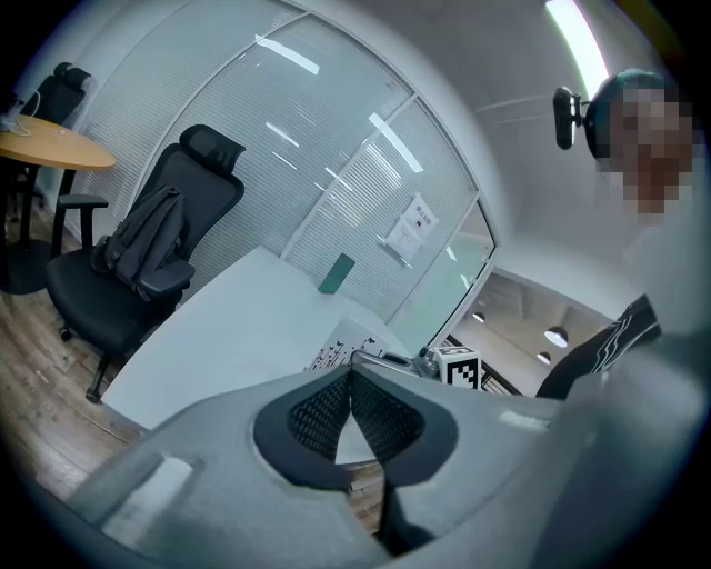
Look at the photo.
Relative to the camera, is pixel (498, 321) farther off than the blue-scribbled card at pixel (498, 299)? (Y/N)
Not found
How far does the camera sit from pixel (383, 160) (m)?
1.006
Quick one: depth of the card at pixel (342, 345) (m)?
0.251
